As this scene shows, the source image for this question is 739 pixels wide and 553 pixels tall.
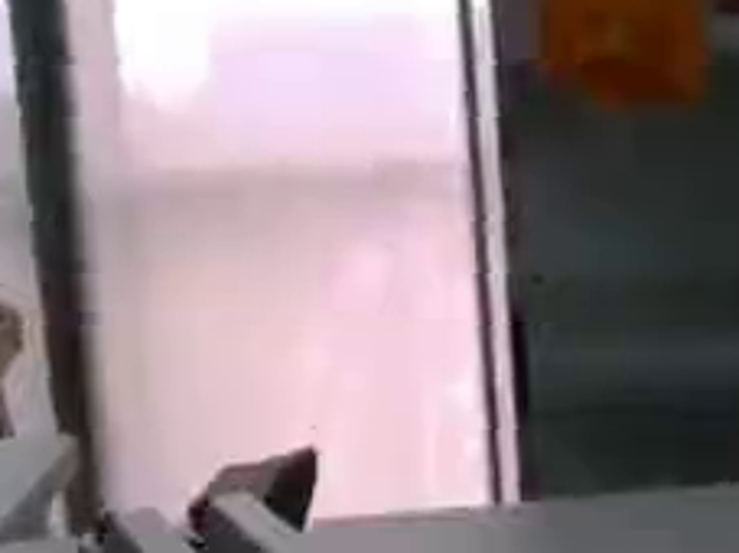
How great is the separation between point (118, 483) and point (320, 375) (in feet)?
1.301

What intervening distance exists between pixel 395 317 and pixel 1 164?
0.701 metres

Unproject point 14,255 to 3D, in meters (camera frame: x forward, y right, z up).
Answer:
(1.860, -0.587, 0.039)

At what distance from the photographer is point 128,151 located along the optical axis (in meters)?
1.799

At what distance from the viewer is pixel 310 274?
5.904ft

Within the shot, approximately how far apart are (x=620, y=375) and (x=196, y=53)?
37.12 inches

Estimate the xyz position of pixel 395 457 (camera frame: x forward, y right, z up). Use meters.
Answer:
(1.838, 0.049, -0.301)

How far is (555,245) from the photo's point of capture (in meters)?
1.556

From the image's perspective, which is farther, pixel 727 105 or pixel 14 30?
pixel 14 30

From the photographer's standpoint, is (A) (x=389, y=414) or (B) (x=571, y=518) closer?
(B) (x=571, y=518)

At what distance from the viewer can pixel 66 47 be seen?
1.780 meters

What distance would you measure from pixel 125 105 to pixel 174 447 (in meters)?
0.579

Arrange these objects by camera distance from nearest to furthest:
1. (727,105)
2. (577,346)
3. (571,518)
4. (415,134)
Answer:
(571,518) < (577,346) < (727,105) < (415,134)

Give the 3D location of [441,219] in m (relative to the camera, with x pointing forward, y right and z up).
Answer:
(1.755, 0.121, 0.095)

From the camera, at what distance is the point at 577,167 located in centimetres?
153.3

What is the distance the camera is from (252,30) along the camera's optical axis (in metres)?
1.742

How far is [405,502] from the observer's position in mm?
1848

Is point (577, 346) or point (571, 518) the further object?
point (577, 346)

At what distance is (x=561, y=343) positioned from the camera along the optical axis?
49.09 inches

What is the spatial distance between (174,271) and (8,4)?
19.89 inches

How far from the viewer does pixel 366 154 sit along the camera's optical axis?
175.2 cm

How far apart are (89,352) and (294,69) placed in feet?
1.925

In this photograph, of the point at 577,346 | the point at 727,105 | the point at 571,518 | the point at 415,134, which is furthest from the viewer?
the point at 415,134
